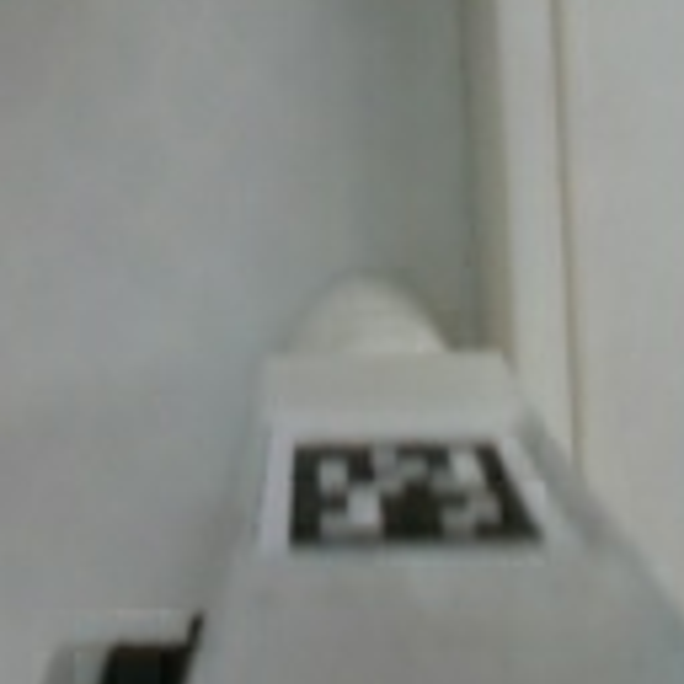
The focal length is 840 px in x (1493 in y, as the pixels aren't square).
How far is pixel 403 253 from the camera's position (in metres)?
0.134

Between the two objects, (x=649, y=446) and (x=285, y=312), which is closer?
(x=649, y=446)

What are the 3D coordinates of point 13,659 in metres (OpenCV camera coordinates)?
(-0.054, 0.029, 0.141)

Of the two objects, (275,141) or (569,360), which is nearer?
(569,360)

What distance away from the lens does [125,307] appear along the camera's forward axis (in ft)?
0.440

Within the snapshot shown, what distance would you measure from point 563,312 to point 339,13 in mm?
44

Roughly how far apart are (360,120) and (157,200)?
3.3cm

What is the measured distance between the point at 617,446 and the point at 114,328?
7.6 centimetres

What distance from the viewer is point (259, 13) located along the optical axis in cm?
12.9

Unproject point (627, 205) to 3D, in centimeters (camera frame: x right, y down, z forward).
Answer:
(3.6, -1.0, 10.7)

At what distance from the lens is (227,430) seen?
0.137 m

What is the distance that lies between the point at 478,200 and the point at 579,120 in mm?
24

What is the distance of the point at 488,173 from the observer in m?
0.118

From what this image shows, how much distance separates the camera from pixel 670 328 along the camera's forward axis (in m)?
0.108

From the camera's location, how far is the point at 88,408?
5.36 inches

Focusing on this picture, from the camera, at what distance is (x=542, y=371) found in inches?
4.32

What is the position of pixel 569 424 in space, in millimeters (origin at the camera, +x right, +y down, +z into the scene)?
(30, 6, 111)

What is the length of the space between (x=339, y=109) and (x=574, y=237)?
0.041 meters

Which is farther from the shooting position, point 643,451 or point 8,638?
point 8,638

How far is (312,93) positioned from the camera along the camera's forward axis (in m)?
0.131
